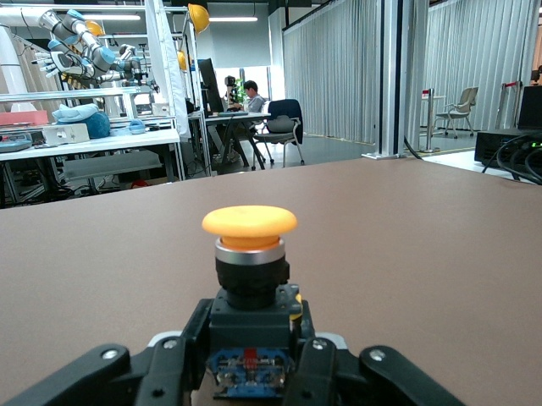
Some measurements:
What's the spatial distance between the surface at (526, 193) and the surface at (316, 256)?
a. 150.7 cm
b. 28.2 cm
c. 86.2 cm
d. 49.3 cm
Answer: b.
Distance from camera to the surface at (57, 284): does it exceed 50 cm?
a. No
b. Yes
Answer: a.
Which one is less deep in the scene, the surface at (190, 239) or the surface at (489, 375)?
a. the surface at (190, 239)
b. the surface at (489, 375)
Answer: b.
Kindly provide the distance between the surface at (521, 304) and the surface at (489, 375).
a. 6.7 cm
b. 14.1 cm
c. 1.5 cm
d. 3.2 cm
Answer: a.
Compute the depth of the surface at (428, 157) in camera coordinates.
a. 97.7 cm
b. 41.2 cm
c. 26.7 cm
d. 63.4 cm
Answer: d.
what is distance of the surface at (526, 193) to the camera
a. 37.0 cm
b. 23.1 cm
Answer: a.
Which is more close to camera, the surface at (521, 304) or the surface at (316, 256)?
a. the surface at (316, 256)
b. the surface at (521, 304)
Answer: b.
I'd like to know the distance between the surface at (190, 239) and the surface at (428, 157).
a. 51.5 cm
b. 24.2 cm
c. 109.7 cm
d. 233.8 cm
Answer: a.
